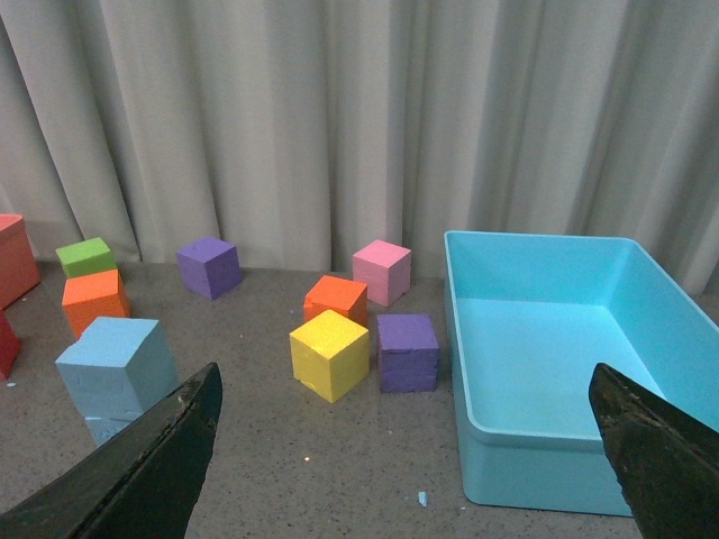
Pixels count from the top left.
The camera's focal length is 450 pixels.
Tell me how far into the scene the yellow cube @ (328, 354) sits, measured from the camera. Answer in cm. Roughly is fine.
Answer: Close to 44 cm.
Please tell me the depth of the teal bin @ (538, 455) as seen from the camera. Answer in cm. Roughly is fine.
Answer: Roughly 32 cm from the viewpoint.
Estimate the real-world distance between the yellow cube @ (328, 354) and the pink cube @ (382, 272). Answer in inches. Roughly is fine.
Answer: I get 8 in.
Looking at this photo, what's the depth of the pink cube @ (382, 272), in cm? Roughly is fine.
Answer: It's roughly 60 cm from the lens.
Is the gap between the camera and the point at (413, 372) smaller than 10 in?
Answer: No
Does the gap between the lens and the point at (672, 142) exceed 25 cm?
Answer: Yes
